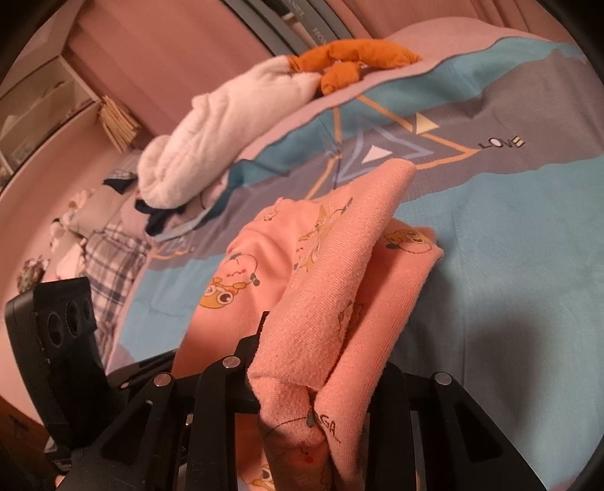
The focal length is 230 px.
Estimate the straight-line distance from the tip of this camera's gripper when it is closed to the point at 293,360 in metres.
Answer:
0.065

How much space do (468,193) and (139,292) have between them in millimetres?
755

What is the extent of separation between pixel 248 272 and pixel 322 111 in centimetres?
28.2

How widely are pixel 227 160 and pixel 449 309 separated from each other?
1.625ft

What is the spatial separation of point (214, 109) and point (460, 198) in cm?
48.5

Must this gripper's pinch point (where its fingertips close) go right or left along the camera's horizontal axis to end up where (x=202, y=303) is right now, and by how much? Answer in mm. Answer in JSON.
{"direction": "left", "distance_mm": 66}

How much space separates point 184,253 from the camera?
52.4cm

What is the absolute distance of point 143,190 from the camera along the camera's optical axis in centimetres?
51.5

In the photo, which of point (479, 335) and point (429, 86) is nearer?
point (479, 335)

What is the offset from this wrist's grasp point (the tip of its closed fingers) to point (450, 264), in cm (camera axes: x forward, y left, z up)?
(1.3, -10.5, 3.2)

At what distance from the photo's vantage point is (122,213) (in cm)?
81.5

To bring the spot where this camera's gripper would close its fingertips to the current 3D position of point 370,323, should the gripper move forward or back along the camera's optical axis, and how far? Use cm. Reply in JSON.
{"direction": "back", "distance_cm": 5.7}

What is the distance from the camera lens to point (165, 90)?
93.4 cm

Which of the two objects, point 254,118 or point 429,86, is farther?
point 254,118

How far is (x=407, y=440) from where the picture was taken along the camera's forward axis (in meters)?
0.042

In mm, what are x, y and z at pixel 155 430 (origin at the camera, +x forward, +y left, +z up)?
(41, 40, -47)

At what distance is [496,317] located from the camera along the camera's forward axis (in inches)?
4.01

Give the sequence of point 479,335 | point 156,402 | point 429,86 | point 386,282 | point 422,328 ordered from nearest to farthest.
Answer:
point 156,402 < point 386,282 < point 479,335 < point 422,328 < point 429,86

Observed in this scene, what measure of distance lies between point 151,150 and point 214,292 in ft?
2.002

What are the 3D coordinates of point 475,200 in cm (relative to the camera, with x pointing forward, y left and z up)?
(15.1, -14.6, 4.9)

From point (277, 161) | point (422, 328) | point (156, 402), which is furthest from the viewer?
point (277, 161)

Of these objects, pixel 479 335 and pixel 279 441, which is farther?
pixel 479 335

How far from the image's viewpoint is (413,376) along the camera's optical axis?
71mm

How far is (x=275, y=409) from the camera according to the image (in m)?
0.062

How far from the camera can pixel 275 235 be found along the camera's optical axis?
172 mm

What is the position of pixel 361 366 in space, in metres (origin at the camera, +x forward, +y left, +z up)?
(0.065, -0.018, -0.033)
